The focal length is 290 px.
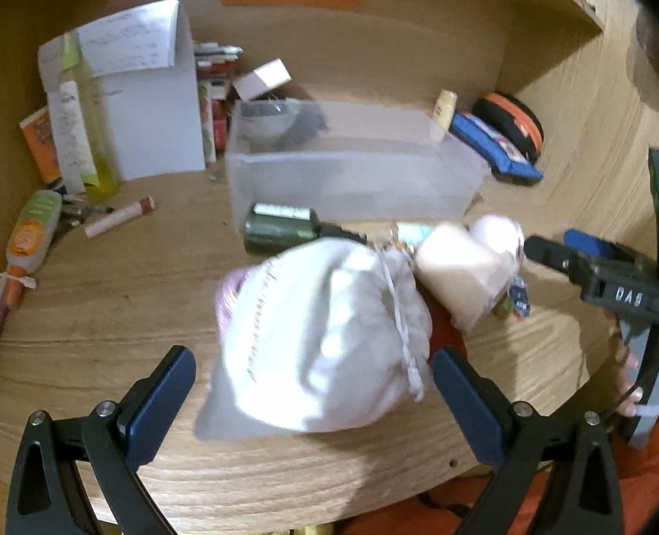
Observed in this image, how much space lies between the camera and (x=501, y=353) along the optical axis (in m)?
0.193

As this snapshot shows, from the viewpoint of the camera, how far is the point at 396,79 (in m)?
0.408

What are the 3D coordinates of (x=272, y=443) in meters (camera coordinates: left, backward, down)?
(0.031, -0.137, 0.099)

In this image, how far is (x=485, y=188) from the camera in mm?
379

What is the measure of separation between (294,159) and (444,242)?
0.126 m

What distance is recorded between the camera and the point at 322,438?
0.143 metres

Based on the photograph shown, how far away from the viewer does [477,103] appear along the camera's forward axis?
1.406 ft

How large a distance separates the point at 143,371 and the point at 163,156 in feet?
0.852

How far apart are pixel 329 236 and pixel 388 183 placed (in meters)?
0.080

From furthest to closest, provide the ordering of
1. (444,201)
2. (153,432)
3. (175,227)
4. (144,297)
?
1. (444,201)
2. (175,227)
3. (144,297)
4. (153,432)

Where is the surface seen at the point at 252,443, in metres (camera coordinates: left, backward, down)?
(0.042, -0.135, 0.100)

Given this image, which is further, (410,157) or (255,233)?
(410,157)

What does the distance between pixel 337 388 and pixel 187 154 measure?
322 mm

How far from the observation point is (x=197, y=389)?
151 millimetres

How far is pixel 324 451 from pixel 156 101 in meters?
0.358

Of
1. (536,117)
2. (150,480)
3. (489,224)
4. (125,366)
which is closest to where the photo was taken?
(150,480)

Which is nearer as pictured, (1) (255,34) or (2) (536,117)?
(1) (255,34)

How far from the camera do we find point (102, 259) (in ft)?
0.670

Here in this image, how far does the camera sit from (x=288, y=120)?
325 mm

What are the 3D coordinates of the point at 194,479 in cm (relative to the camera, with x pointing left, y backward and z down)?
(7.3, -11.4, 11.9)

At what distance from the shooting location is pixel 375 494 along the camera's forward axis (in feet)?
0.398

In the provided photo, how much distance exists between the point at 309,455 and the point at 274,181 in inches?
7.72

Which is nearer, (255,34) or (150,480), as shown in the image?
(150,480)
